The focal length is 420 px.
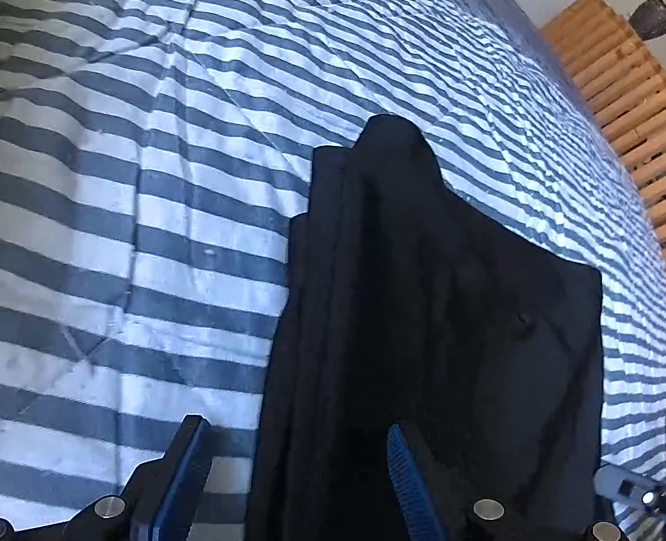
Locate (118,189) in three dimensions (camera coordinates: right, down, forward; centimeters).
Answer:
(-7.6, -3.1, 13.5)

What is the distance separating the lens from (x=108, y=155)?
0.450ft

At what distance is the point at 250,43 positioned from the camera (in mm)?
210

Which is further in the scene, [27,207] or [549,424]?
[549,424]

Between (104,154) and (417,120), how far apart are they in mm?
202

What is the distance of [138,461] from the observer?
0.105 m

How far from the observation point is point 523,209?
0.307 meters

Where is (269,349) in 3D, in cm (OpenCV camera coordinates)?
(-2.2, 2.8, 14.5)

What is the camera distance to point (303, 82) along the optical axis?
8.57 inches

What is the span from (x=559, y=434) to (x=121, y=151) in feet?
0.816

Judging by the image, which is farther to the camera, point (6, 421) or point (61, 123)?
point (61, 123)

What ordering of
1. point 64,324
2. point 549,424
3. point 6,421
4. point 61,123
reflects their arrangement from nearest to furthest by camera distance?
point 6,421
point 64,324
point 61,123
point 549,424

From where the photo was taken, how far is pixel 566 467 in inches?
7.43

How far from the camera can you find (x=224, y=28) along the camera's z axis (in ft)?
0.668

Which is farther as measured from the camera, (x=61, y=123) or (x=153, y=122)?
(x=153, y=122)

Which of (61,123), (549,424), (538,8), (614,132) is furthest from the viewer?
(538,8)

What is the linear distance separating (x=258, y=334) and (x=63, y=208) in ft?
0.270

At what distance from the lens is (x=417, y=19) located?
1.223 ft

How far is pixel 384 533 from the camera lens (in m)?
0.128

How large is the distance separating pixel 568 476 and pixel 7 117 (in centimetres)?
31.7

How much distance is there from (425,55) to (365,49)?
0.094 metres

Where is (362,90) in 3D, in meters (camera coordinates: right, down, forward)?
(0.019, -0.112, 0.245)

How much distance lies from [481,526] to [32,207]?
6.09 inches
